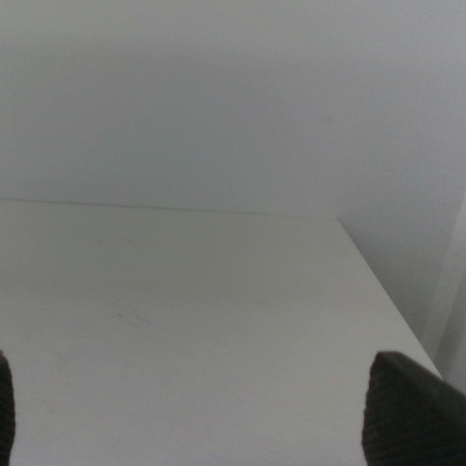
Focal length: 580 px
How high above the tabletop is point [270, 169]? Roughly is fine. about 5cm
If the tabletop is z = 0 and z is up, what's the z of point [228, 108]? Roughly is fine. about 12cm
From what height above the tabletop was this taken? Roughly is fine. about 25cm
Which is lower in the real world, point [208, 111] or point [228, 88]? point [208, 111]
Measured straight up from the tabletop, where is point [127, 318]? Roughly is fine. about 0cm
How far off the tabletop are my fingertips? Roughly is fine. about 18cm
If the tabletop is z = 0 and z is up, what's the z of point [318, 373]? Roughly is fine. about 0cm
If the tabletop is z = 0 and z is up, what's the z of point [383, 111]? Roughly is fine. about 12cm
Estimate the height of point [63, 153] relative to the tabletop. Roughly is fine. about 6cm
